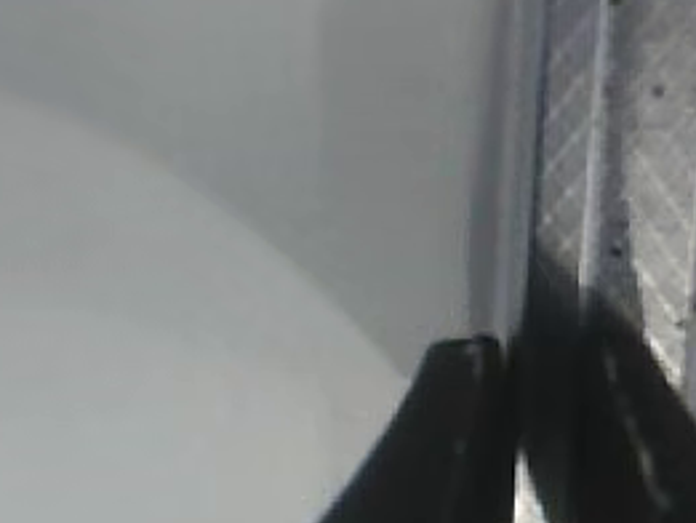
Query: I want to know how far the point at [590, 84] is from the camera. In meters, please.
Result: 0.109 m
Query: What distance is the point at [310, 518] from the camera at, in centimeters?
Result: 13.2 cm
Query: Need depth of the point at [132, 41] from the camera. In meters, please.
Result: 0.109 m
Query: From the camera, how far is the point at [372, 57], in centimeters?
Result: 11.0 cm
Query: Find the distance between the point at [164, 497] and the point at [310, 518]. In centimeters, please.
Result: 1.4 cm
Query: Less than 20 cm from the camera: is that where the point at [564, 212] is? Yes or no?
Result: yes
